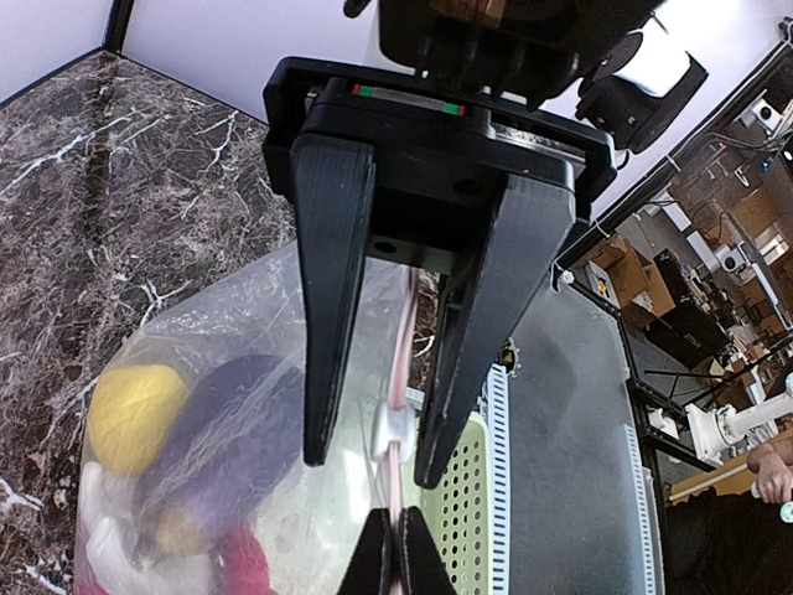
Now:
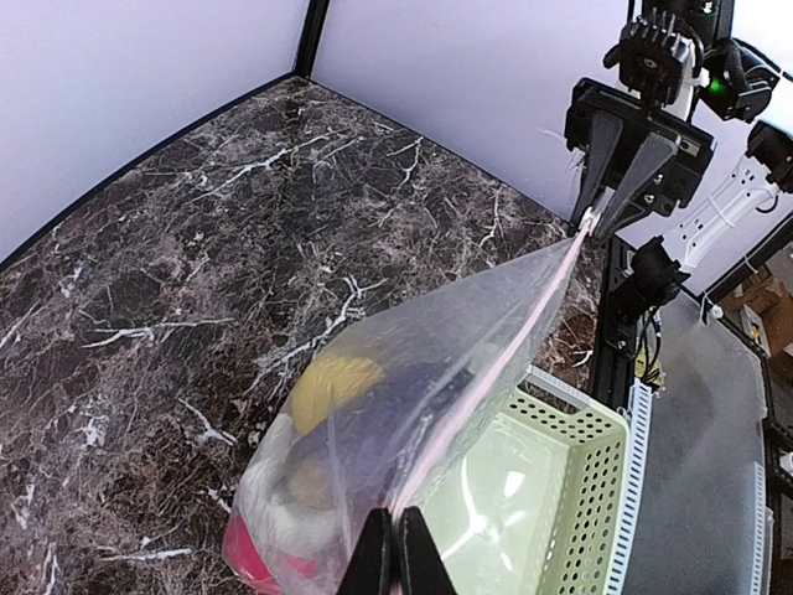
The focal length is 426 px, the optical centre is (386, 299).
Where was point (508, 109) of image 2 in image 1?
hidden
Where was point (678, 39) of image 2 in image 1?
moved
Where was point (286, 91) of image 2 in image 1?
[90, 68]
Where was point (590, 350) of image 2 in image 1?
[432, 335]
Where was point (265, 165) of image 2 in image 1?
[57, 157]
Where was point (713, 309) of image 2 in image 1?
[563, 275]
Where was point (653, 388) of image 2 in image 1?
[508, 367]
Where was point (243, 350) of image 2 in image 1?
[34, 390]
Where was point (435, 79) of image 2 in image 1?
[254, 46]
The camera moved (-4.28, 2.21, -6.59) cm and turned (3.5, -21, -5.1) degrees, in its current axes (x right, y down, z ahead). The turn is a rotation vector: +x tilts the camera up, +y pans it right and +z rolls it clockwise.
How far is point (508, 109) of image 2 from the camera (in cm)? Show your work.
In image 1: hidden, so can't triangulate
Estimated depth: about 71.2 cm
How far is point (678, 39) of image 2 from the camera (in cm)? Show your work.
In image 1: it moved, so can't triangulate
Estimated depth: about 14.3 cm
